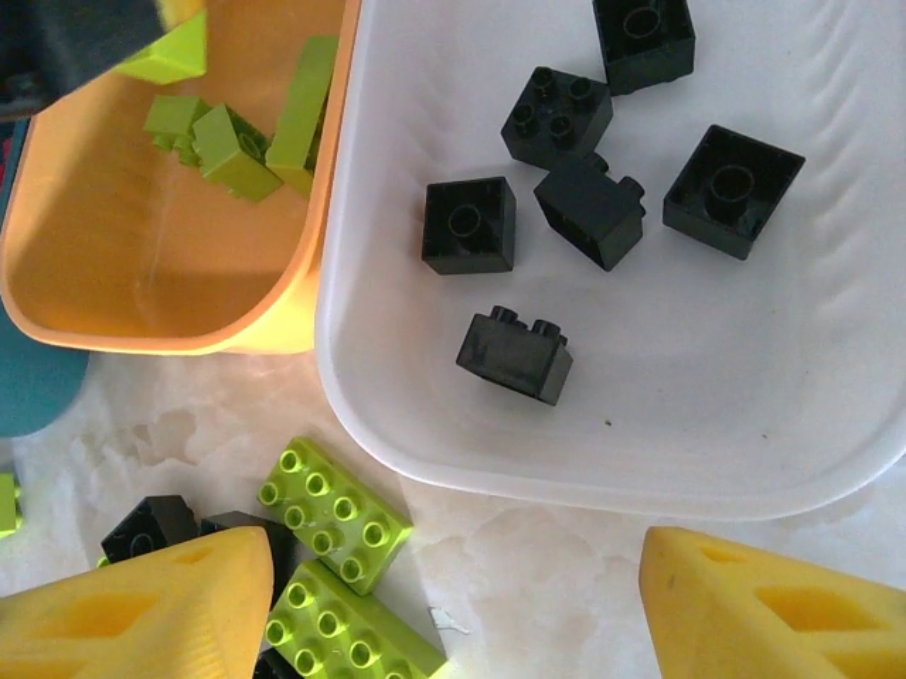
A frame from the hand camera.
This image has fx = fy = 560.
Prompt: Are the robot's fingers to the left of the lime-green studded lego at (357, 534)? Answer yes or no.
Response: No.

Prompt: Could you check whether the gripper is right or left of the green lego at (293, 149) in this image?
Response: Right.

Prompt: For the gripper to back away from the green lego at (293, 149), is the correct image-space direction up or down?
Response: Down.

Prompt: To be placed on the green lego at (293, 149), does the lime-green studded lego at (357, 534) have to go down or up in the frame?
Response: Up.

